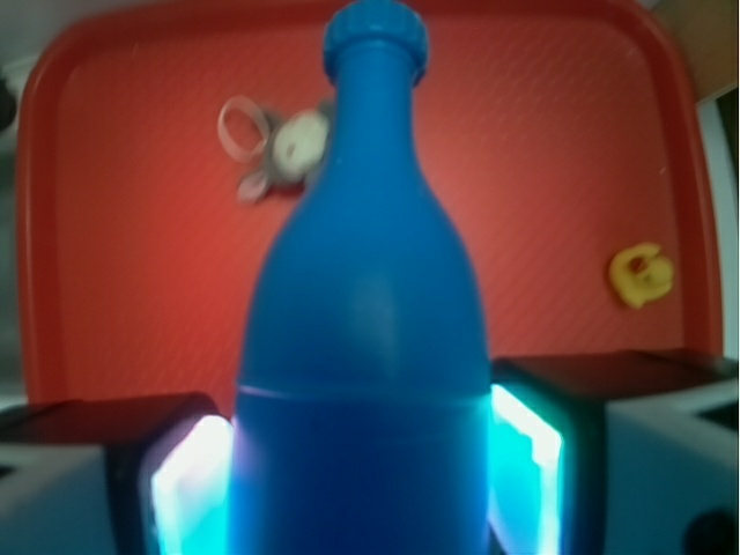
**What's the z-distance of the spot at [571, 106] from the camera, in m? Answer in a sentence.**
Looking through the camera, the spot at [571, 106] is about 0.215 metres away.

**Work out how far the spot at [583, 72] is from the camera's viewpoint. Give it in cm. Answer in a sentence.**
The spot at [583, 72] has a depth from the camera of 21.5 centimetres.

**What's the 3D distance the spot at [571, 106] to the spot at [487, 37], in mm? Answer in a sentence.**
The distance from the spot at [571, 106] to the spot at [487, 37] is 64 millimetres.

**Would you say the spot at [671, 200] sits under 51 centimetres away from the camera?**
Yes.

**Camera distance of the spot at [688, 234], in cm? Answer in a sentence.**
From where the picture was taken, the spot at [688, 234] is about 20.7 centimetres away.

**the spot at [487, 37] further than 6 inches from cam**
Yes.

